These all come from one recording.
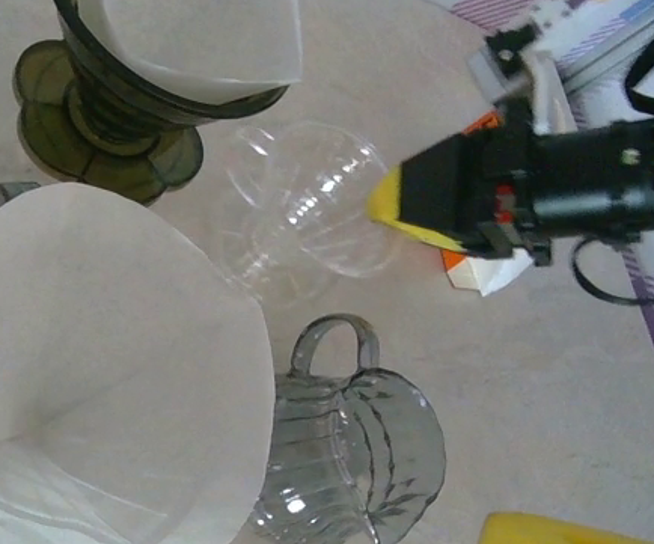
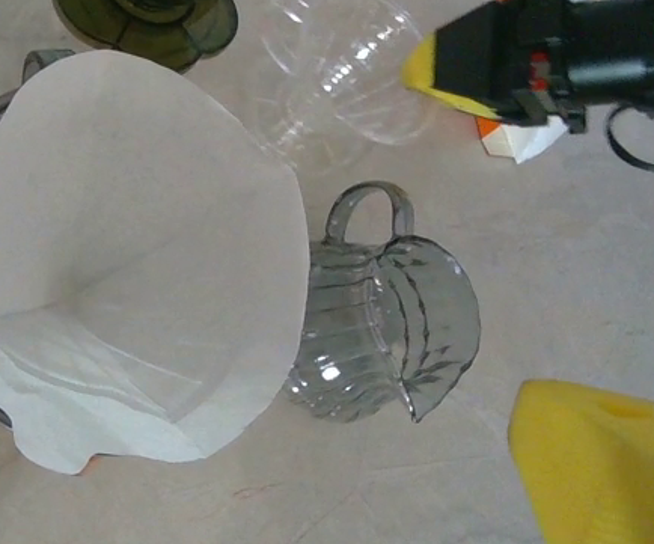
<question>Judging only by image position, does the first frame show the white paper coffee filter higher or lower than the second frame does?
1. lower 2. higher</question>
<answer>1</answer>
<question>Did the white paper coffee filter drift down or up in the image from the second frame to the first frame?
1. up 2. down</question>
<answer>2</answer>
